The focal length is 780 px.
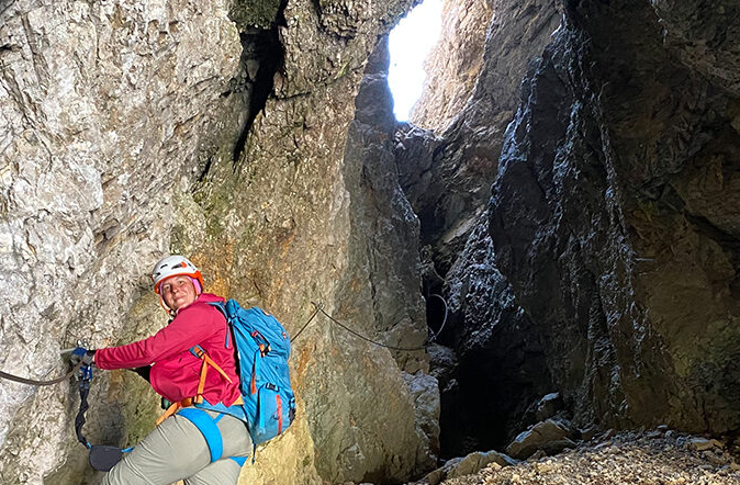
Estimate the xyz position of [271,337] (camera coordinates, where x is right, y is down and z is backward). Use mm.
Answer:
(-598, 583, -4757)

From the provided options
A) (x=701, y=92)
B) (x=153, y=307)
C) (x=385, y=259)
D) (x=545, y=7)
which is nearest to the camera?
(x=153, y=307)

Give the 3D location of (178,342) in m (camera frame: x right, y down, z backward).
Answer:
(-1.07, 0.57, -4.40)

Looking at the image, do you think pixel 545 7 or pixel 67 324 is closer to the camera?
pixel 67 324

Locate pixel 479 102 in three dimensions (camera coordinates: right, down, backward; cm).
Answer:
(260, -330, -1849)

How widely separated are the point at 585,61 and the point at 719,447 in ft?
17.7

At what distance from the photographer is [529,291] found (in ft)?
43.9

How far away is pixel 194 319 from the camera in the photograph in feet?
14.6

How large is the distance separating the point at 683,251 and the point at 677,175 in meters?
0.91

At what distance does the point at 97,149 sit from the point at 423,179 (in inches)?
528

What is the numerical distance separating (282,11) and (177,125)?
1.94 metres

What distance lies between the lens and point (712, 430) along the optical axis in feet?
27.1

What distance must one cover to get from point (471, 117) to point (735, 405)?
1130cm

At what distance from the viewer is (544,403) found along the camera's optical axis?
41.6 ft

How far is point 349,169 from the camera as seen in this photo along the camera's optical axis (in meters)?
10.1

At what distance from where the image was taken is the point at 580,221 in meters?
11.6

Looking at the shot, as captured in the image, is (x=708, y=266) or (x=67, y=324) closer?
(x=67, y=324)

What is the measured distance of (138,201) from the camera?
5399 millimetres

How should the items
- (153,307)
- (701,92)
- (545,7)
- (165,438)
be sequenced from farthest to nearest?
(545,7)
(701,92)
(153,307)
(165,438)

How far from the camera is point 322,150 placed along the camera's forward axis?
7.82 metres

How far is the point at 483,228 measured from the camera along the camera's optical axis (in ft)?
55.7

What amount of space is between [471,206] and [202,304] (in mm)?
13803
